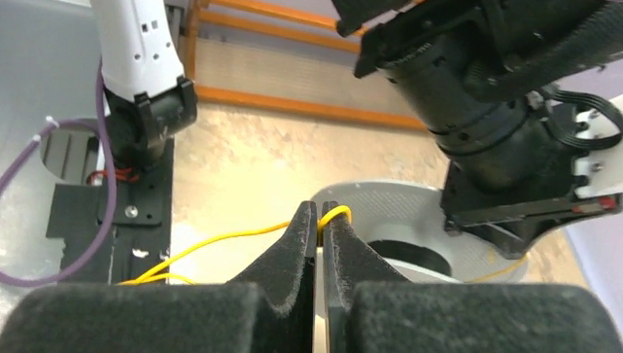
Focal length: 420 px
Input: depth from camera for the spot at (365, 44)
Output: ~8.9 in.
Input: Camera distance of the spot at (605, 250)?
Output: ~29.3 in.
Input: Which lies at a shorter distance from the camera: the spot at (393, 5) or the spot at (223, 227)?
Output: The spot at (393, 5).
